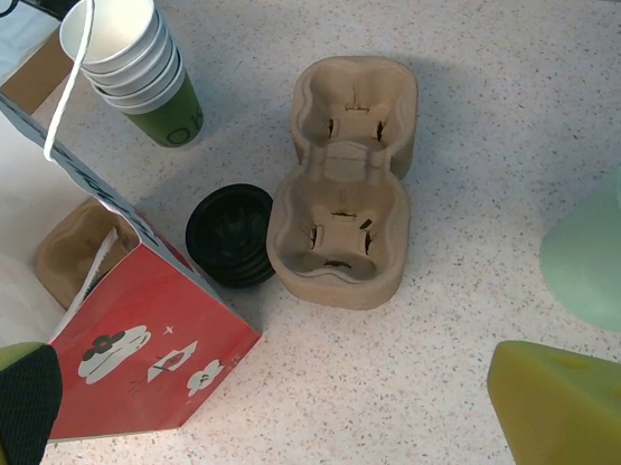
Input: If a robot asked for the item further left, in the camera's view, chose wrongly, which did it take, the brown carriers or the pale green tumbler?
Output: the pale green tumbler
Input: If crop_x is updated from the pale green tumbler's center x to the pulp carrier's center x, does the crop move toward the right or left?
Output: left
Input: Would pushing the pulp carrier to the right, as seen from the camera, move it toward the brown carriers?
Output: yes
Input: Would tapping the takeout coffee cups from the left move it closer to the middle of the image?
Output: yes
